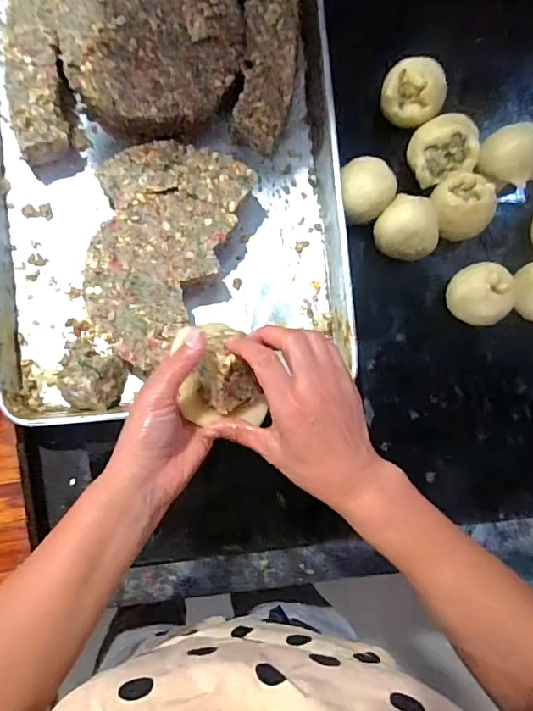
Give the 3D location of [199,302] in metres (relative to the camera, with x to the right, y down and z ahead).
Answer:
(-0.083, -0.063, 0.597)

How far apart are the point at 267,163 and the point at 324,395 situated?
1.217 ft

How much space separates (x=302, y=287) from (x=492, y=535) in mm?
401

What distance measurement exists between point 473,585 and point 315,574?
29.3 centimetres

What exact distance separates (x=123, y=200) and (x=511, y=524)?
625 mm

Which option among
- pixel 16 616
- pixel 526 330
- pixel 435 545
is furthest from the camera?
pixel 526 330

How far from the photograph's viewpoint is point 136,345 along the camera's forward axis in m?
0.523

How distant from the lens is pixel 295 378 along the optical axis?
0.365 m

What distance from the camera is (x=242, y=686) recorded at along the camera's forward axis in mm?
266

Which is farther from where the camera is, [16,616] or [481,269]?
[481,269]

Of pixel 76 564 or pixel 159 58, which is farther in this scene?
pixel 159 58

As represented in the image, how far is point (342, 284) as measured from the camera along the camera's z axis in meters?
0.586

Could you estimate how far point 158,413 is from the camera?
1.163ft

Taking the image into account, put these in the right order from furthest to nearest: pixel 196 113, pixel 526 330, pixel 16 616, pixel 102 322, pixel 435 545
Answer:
pixel 526 330
pixel 196 113
pixel 102 322
pixel 435 545
pixel 16 616

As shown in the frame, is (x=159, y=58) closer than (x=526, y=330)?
Yes

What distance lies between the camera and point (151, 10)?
1.859 feet

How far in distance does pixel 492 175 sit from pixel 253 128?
295 mm

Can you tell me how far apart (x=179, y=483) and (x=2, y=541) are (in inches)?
11.34

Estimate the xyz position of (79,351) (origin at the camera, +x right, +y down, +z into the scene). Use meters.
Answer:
(-0.214, -0.004, 0.542)

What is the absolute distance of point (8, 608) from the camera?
29.0 cm

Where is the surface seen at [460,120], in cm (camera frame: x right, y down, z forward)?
(22.5, -27.3, 61.9)

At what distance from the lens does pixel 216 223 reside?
0.554 m

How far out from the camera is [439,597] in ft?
1.167
